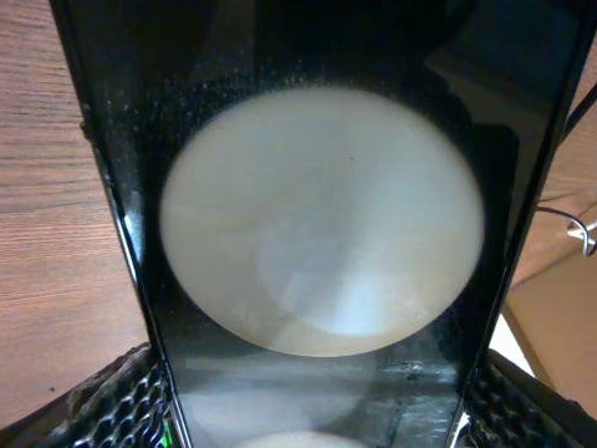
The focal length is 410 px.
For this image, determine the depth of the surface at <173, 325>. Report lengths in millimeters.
84

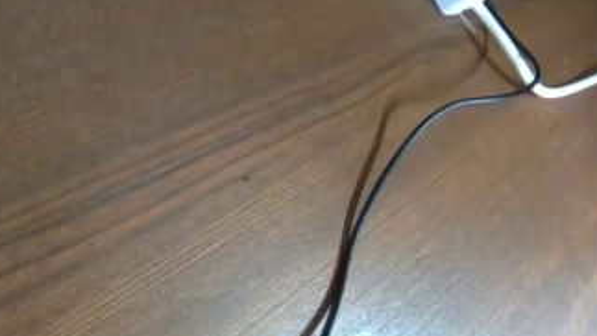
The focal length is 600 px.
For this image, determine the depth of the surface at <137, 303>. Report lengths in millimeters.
265

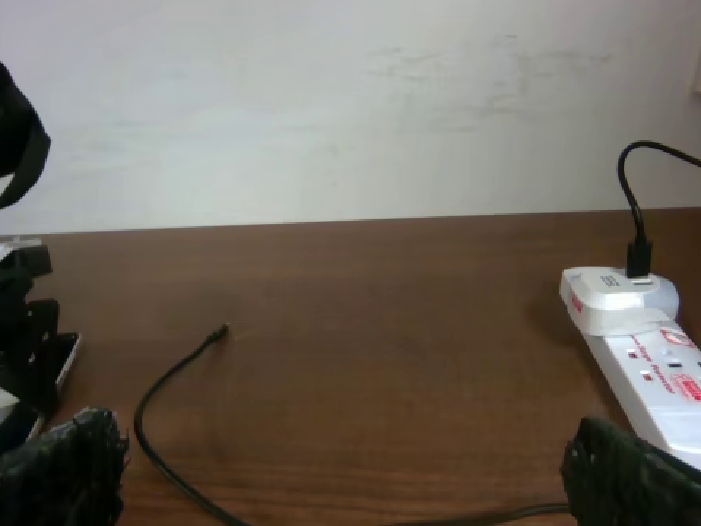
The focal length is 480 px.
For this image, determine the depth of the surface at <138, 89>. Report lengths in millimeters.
573

